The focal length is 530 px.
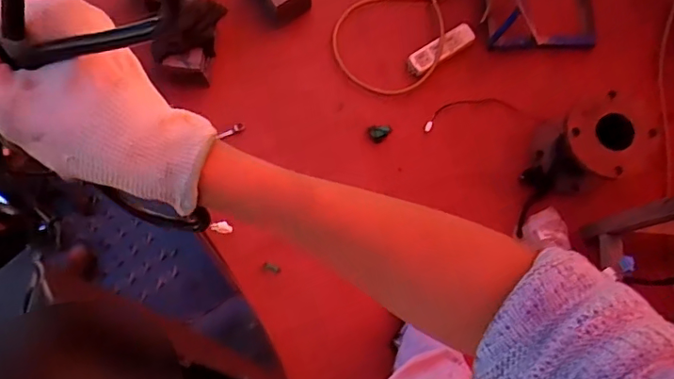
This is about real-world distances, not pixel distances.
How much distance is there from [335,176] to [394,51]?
364 mm

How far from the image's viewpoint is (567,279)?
0.805 feet

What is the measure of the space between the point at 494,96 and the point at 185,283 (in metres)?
0.839

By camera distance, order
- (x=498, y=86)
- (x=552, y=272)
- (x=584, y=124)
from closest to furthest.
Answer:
(x=552, y=272) < (x=584, y=124) < (x=498, y=86)

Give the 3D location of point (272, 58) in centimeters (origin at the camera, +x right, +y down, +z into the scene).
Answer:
(-16.1, -32.6, 133.4)

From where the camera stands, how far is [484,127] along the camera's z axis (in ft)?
4.217

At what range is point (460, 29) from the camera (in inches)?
54.46

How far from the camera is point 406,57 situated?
1.376m

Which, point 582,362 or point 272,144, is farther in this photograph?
point 272,144

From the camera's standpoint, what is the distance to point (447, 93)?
1.315 metres

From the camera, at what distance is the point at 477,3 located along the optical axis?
1.415 m

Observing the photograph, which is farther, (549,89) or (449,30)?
(449,30)

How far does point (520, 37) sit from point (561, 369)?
1.301 meters

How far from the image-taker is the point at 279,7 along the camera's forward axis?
1.298 m

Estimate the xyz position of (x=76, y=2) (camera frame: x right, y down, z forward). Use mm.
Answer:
(-108, -77, 221)

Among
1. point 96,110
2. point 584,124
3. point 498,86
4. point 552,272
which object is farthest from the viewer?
point 498,86

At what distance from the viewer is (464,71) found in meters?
1.328

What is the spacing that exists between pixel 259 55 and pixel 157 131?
3.768ft

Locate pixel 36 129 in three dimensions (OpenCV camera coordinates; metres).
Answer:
(-0.121, -0.024, 0.215)

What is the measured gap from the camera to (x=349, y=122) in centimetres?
132.5

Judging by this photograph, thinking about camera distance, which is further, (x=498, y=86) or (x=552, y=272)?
(x=498, y=86)

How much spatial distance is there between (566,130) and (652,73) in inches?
16.05

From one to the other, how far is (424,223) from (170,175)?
0.121 m
